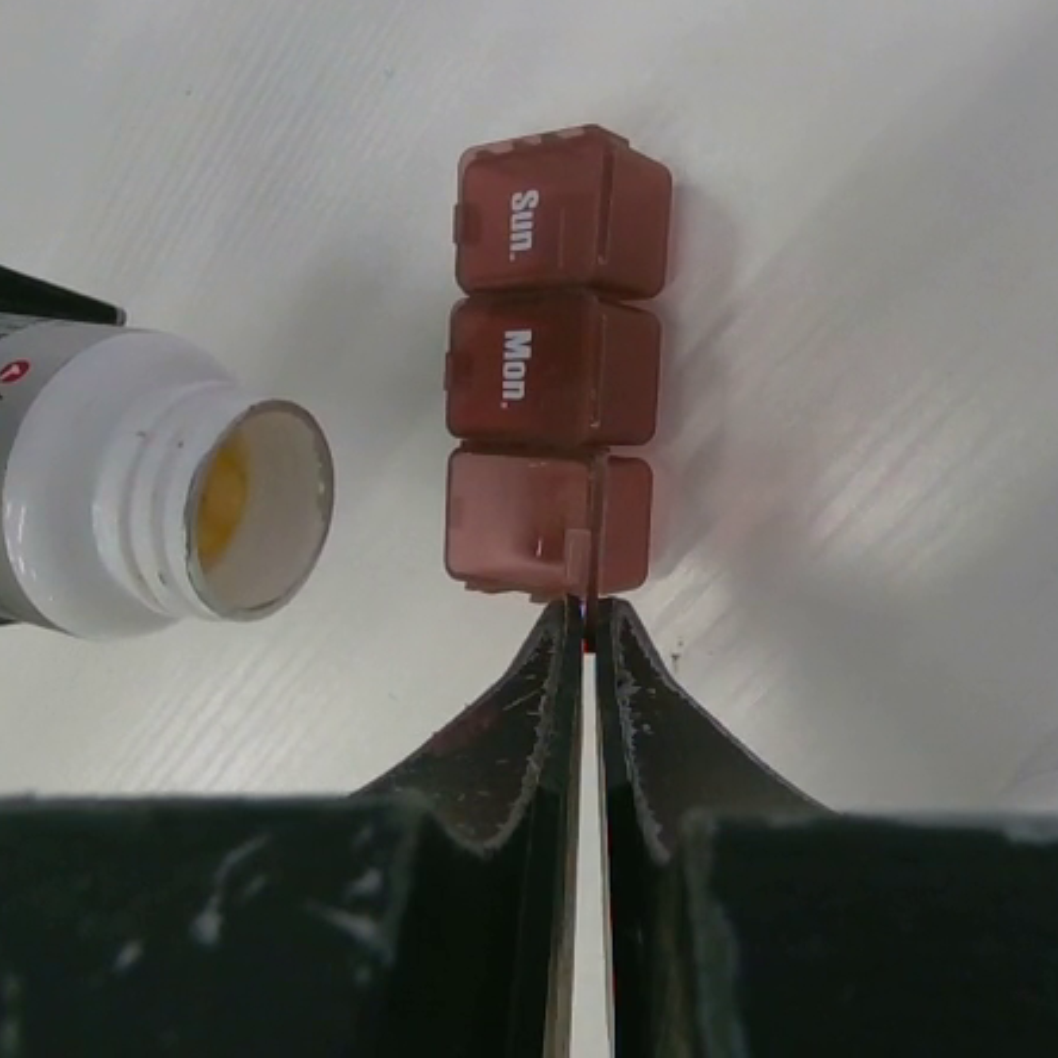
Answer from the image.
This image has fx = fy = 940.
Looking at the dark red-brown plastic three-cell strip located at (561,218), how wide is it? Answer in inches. My estimate is 1.6 inches.
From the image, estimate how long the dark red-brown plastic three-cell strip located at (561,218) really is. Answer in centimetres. About 8.3 centimetres, I think.
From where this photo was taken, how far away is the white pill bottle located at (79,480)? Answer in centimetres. The camera is 12.8 centimetres from the white pill bottle located at (79,480).
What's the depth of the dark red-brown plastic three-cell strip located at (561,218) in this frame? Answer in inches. Roughly 6.5 inches from the viewpoint.
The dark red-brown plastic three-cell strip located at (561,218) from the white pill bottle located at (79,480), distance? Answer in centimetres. Approximately 8.8 centimetres.
